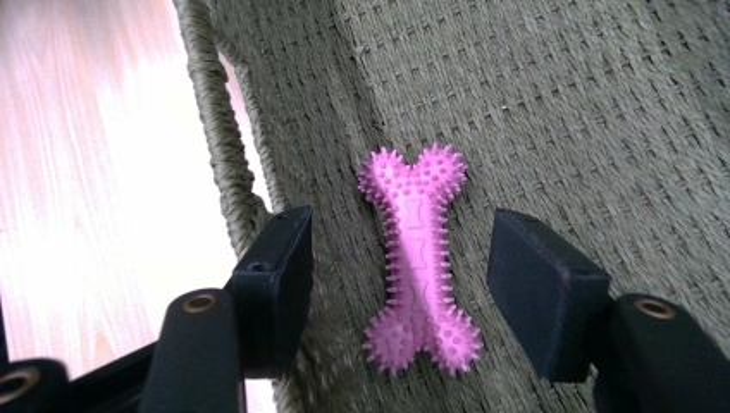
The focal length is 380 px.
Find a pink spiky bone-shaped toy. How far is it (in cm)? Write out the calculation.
Location: (419, 322)
Endpoints: (417, 163), (422, 348)
Apparent size = √((422 - 417)² + (348 - 163)²) = 185 px
Real size ≈ 9.3 cm
Depth = focal length × real size / apparent size = 380 × 9.3 / 185 = 19.1 cm
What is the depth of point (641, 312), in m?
0.065
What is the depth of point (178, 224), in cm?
25.2
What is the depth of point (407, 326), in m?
0.182
